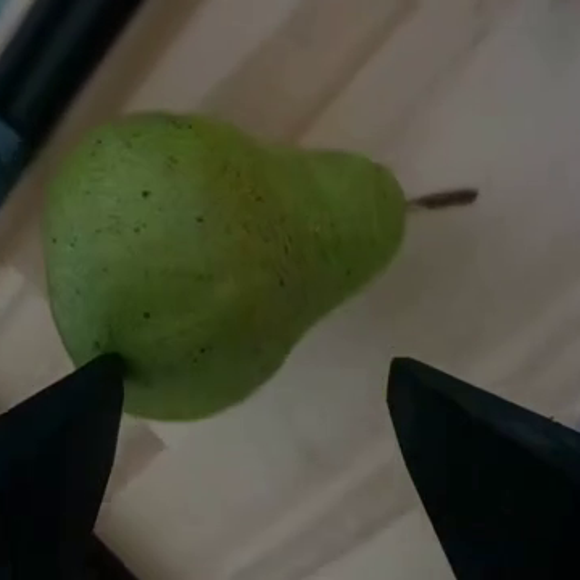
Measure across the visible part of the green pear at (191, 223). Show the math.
Real span ≈ 6.6 cm
Edges: (100, 127), (300, 339)
Apparent span = √((300 − 100)² + (339 − 127)²) = 291 px
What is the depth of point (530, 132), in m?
0.138
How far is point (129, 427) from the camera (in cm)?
19.1
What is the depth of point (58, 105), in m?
0.171
